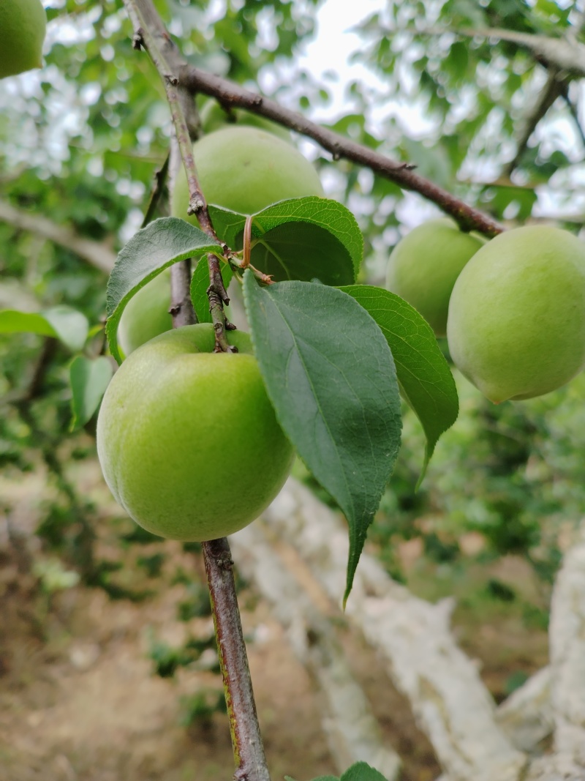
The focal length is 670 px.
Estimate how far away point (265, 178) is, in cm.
19.8
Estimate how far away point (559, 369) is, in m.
0.19
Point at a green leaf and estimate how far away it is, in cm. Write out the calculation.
Pixel: (330, 391)
Edge pixels: (292, 283), (349, 593)
Size in the image = sqrt((349 - 292)^2 + (593 - 283)^2) = 315 px
True size ≈ 6.3 cm
Distance from the camera = focal length * true size / size in the image = 670 * 6.3 / 315 = 13.4 cm
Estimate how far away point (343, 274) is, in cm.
18.2
